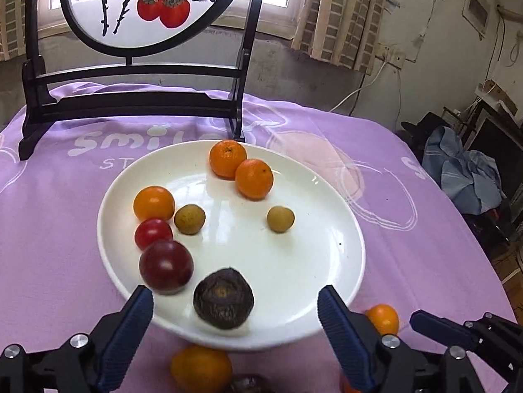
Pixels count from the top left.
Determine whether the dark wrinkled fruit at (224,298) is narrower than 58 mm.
Yes
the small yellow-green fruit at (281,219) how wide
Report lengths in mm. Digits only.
28
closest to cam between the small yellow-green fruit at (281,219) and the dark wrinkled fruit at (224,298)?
dark wrinkled fruit
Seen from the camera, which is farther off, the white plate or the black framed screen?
black framed screen
